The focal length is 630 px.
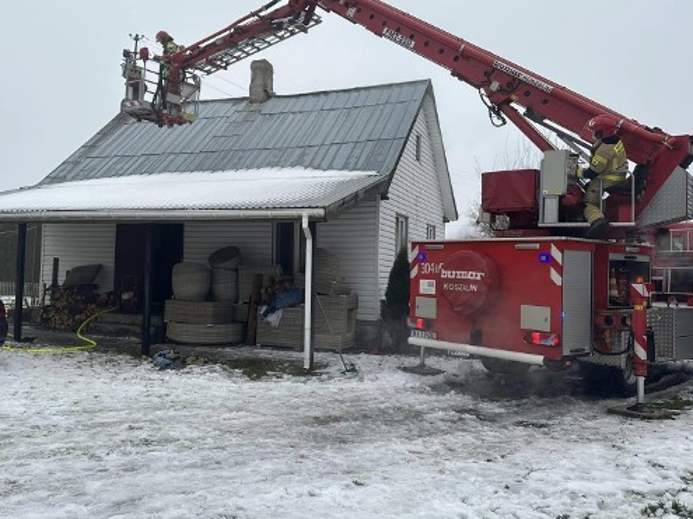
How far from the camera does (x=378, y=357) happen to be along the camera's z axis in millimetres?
11797

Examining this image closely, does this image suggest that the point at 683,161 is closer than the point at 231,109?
Yes

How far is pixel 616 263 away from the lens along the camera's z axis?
27.9 feet

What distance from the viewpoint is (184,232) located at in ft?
48.4

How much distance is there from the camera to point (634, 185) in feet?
27.9

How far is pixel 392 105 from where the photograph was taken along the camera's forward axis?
15.2m

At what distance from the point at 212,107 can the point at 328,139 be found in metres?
5.09

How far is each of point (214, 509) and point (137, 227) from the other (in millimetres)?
12181

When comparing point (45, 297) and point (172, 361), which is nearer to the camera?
point (172, 361)

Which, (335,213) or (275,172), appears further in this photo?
(275,172)

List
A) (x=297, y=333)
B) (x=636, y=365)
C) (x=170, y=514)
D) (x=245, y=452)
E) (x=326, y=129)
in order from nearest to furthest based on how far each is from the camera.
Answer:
(x=170, y=514) < (x=245, y=452) < (x=636, y=365) < (x=297, y=333) < (x=326, y=129)

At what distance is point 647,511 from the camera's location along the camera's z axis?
450 centimetres

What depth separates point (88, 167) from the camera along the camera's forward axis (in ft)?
55.1

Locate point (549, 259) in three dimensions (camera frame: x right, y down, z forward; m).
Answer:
(2.45, 0.00, 7.65)

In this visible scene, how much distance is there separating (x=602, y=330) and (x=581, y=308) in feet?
1.64

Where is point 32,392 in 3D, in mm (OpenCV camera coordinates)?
(-3963, 1678, 7872)

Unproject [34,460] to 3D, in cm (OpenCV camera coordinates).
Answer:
(-261, 168, 522)

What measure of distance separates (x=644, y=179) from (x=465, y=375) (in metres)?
3.98

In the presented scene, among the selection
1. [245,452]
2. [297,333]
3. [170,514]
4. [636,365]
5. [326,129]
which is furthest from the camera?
[326,129]

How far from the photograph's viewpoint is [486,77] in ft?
31.5

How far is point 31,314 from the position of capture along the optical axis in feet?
51.5

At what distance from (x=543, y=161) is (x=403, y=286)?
5.05m

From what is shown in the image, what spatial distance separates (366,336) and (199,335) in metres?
3.36
